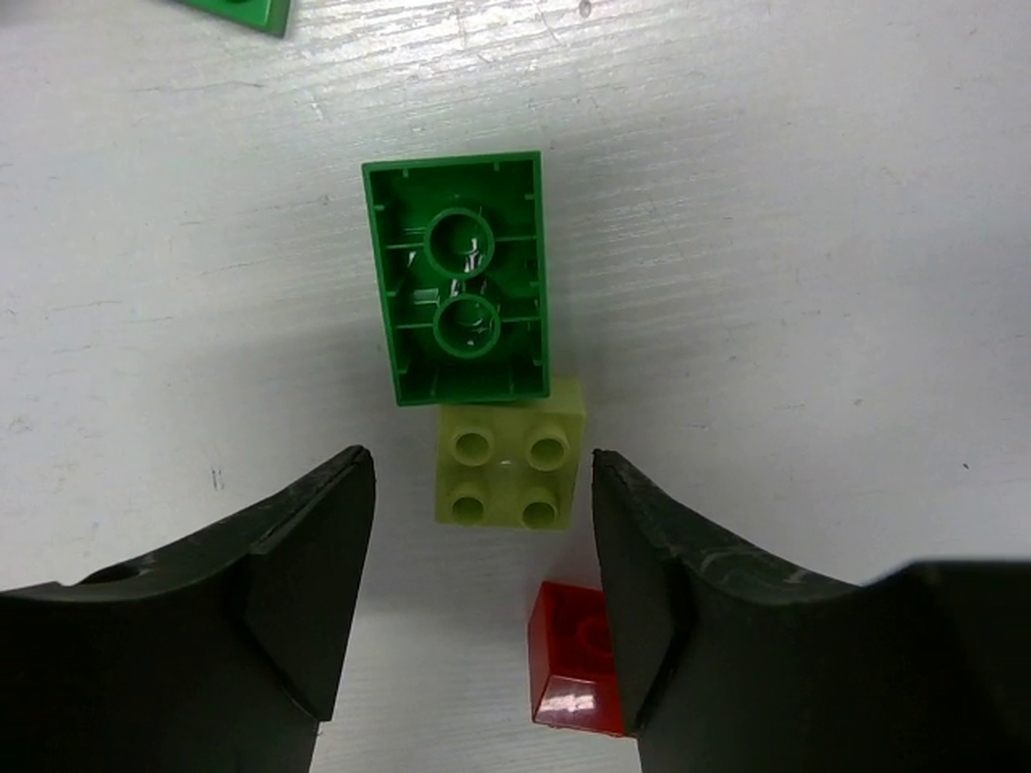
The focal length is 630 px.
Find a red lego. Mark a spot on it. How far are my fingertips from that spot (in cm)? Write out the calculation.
Where the fingertips would meet: at (480, 463), depth ≈ 14.9 cm
Red lego: at (574, 693), depth ≈ 15.3 cm
Forward = object depth − fingertip depth = 15.3 − 14.9 = 0.4 cm
Right of the fingertips ≈ 2.3 cm
Down from the fingertips ≈ 5.6 cm
Total distance = √(forward² + right² + down²) = √(0.4² + 2.3² + 5.6²) = 6.1 cm
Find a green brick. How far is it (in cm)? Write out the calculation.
Position in the image: (456, 224)
Edges: (451, 159), (468, 401)
Size in pixels = √((468 − 451)² + (401 − 159)²) = 243 px
Actual size ≈ 4.6 cm
Distance from the camera = focal length × actual size / size in pixels = 630 × 4.6 / 243 = 11.9 cm
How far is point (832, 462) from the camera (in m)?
0.162
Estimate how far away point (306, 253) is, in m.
0.139
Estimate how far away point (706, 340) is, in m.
0.148
